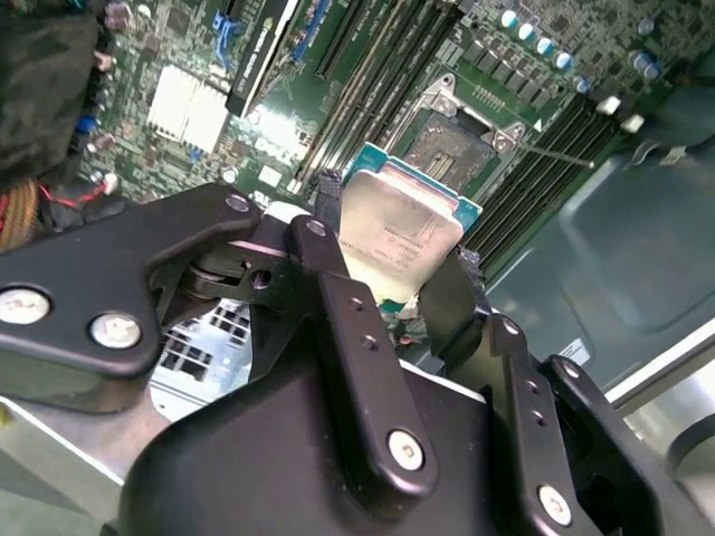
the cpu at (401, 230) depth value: 0.146 meters.
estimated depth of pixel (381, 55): 0.261 meters.
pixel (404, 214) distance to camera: 0.143 meters.
